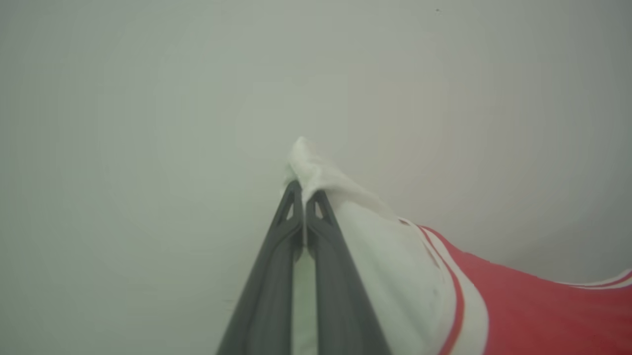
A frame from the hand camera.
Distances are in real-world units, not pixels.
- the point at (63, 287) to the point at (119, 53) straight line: 28.4 cm
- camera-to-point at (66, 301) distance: 27.6 cm
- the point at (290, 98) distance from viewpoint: 25.4 cm
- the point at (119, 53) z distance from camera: 23.7 cm
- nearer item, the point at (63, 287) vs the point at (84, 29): The point at (84, 29)
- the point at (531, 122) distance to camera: 27.6 cm
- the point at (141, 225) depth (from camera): 26.4 cm
